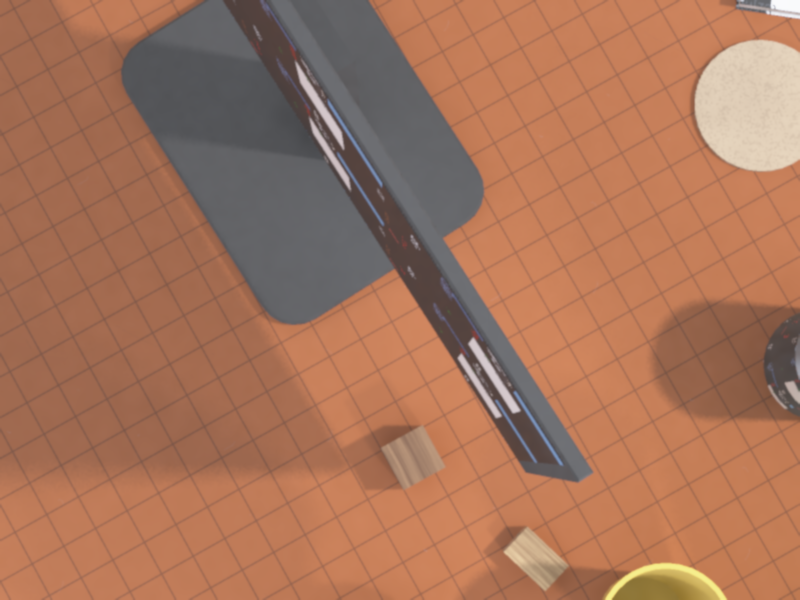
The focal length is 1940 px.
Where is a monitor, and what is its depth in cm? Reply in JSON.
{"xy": [303, 201], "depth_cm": 128.8}
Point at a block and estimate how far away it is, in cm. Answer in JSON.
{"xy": [535, 558], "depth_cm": 126.4}
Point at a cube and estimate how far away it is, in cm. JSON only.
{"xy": [413, 457], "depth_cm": 125.5}
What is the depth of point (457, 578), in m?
1.280
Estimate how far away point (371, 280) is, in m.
1.285
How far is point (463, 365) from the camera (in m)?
1.083
